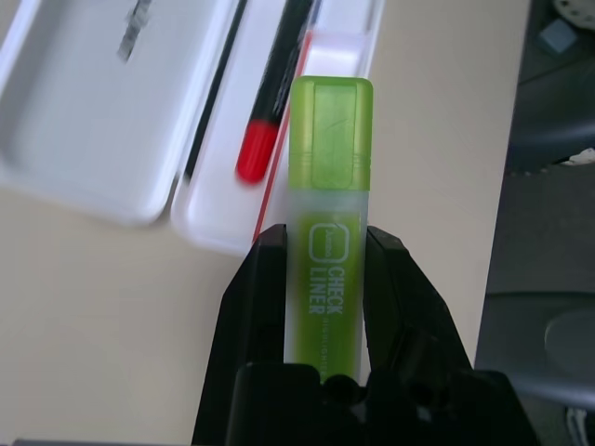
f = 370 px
the spot at pixel (291, 216) distance from lens (cm):
10.9
distance camera to the spot at pixel (420, 293) (cm):
8.7
the spot at pixel (72, 266) camera distance (cm):
21.0
shallower of the spot at pixel (496, 14) and the spot at pixel (314, 253):
spot at pixel (314, 253)
the spot at pixel (500, 350) minus the spot at pixel (16, 410) depth (cm):
13.1
